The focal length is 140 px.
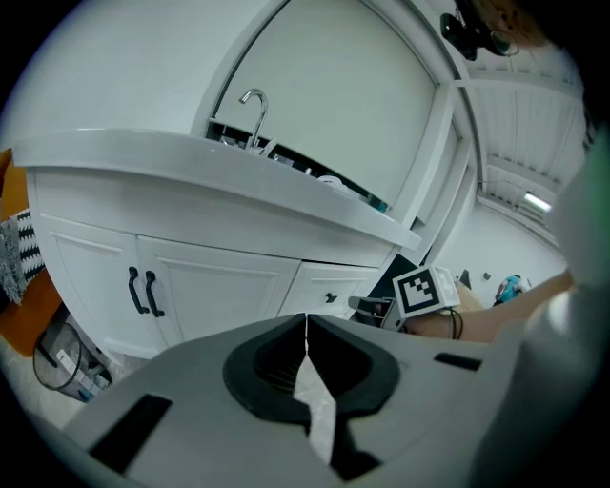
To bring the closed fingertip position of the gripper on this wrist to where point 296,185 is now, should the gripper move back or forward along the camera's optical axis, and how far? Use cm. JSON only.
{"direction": "forward", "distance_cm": 5.9}

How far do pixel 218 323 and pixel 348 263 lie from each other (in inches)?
13.98

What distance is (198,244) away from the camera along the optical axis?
0.194 meters

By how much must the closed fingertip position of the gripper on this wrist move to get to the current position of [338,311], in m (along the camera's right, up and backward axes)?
(0.112, -0.188, -0.370)

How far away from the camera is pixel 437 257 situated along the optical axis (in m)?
2.137

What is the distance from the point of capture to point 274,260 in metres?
0.264

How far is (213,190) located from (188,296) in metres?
0.215

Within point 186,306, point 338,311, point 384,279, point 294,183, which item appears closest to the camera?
point 294,183

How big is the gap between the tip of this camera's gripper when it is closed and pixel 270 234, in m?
0.156

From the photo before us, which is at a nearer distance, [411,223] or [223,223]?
[223,223]

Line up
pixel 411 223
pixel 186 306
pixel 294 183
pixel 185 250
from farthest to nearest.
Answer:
pixel 411 223 → pixel 186 306 → pixel 185 250 → pixel 294 183

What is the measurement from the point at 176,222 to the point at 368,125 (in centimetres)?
120.8

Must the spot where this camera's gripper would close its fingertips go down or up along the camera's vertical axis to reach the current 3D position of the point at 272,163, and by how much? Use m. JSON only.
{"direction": "up", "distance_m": 0.142}

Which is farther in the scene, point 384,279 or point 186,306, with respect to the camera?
point 384,279

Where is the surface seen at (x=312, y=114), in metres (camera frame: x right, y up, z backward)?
(0.040, 0.748, -0.669)

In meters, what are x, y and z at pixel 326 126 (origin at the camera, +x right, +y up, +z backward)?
(0.129, 0.718, -0.731)

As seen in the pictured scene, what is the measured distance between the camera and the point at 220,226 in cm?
19.4

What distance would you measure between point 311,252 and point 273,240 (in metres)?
0.084

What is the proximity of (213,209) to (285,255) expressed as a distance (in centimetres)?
14.7

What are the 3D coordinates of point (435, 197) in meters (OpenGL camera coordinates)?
(1.825, 0.649, -1.571)

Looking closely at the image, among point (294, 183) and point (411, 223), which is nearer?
point (294, 183)

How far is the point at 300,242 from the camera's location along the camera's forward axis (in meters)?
0.266

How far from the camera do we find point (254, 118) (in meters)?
0.590

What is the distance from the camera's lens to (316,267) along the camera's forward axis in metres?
0.314

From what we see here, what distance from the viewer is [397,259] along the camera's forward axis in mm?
712

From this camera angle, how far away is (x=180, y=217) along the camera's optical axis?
16.3 cm

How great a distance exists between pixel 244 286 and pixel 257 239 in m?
0.108
